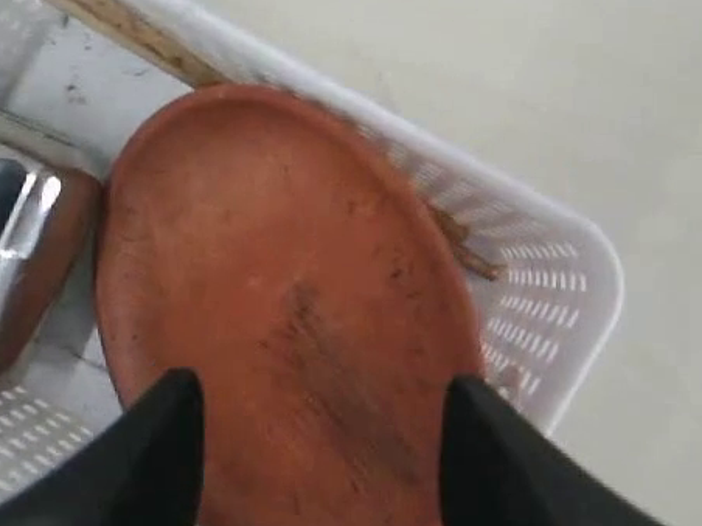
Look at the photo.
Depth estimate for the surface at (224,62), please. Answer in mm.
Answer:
202 millimetres
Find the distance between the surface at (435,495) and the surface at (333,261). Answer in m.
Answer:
0.064 metres
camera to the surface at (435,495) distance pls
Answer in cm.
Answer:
19.4 centimetres
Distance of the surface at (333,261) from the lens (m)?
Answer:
0.203 metres
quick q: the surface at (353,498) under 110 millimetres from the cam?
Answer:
no
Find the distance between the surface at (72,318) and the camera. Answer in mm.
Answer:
271 millimetres
